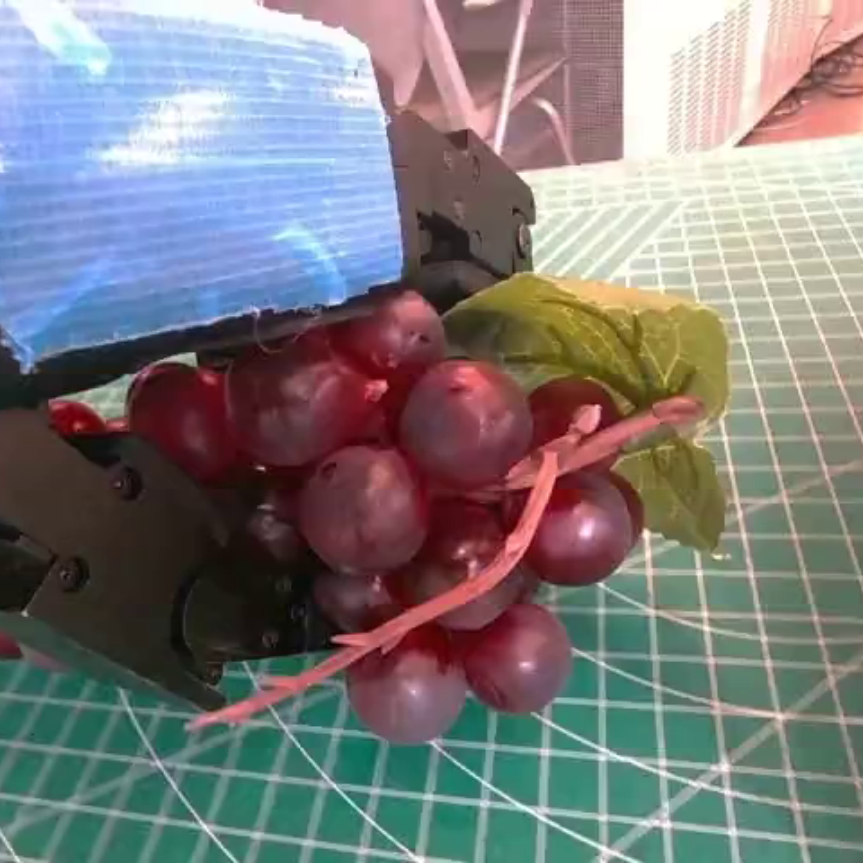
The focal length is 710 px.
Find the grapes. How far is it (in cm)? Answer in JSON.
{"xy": [409, 506], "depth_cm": 9.5}
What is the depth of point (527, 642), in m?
0.103
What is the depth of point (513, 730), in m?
0.123
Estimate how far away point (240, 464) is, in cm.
9.5
